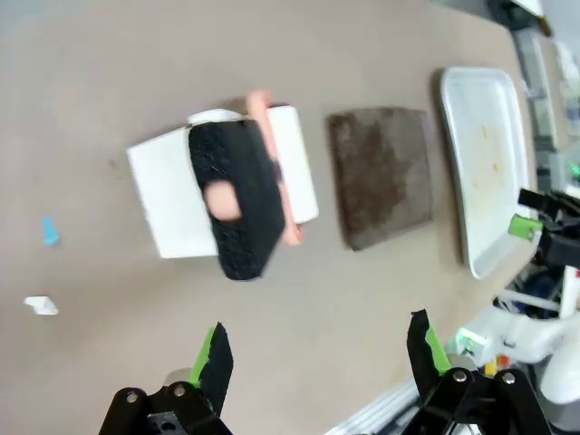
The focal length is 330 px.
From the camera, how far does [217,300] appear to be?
1.052 ft

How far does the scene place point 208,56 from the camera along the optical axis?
11.33 inches

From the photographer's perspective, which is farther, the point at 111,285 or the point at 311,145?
the point at 311,145

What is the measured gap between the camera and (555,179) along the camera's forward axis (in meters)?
1.339

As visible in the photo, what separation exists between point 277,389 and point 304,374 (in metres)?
0.038

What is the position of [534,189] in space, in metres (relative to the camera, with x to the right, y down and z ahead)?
(0.629, -0.085, 0.682)

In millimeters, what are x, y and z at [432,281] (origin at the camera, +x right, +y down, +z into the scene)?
(227, 94, 486)

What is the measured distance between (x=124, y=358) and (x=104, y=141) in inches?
8.16

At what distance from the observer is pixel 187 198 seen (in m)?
0.251

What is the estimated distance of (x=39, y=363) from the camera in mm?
234

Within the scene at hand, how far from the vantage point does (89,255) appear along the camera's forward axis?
256 mm

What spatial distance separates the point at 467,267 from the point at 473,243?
46 millimetres

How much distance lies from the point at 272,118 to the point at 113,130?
5.59 inches

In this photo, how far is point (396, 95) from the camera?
41.0 cm

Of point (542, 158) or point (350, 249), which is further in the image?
point (542, 158)

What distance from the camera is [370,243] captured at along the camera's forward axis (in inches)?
15.50

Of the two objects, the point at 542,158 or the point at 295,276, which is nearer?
the point at 295,276
